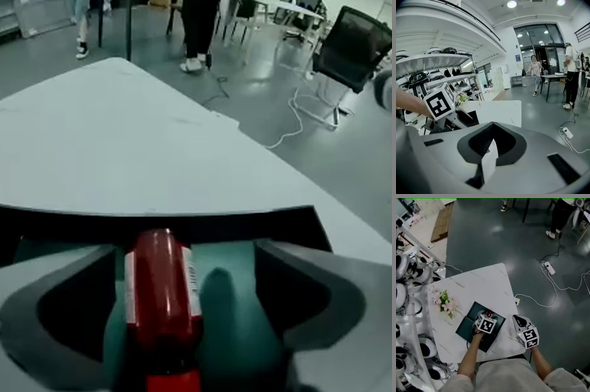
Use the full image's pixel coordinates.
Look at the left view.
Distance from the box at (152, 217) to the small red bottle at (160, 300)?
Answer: Best guess: 48 mm.
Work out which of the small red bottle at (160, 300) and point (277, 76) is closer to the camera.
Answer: The small red bottle at (160, 300) is the nearer one.
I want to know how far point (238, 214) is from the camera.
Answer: Roughly 132 mm from the viewpoint.
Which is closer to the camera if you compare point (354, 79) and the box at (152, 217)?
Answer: The box at (152, 217).
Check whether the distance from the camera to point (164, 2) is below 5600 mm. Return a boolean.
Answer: true
